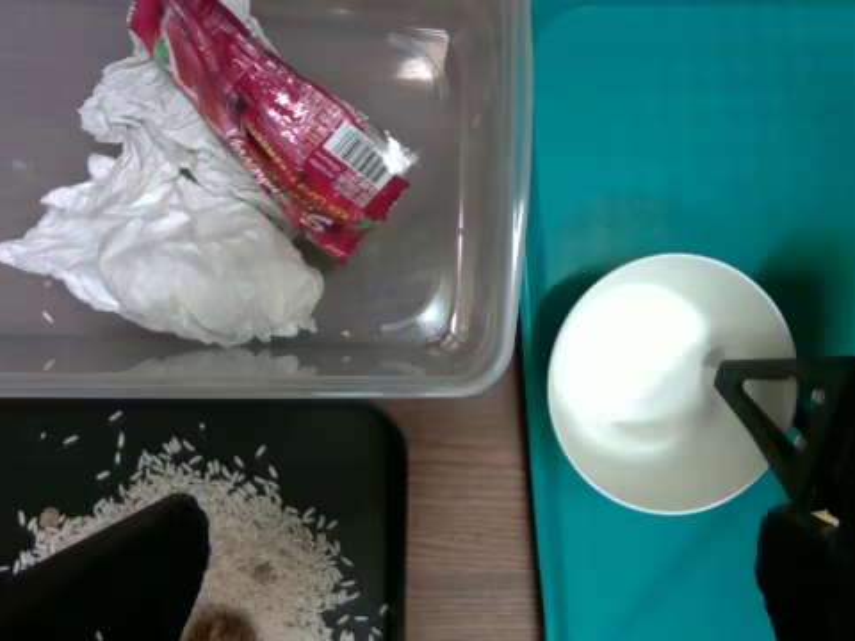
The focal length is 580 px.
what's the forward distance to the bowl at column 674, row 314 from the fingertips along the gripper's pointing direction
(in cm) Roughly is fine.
21

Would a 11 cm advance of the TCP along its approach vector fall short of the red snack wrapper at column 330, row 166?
Yes

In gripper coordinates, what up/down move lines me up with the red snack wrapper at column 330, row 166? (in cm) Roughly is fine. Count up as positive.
2

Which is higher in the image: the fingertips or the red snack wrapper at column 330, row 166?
The red snack wrapper at column 330, row 166

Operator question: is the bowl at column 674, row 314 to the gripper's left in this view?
No

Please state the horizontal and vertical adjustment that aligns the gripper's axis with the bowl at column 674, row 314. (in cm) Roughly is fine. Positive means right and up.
(10, -6)

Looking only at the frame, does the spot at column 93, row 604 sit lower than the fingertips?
Yes

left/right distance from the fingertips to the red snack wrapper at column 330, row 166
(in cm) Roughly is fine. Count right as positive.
-7

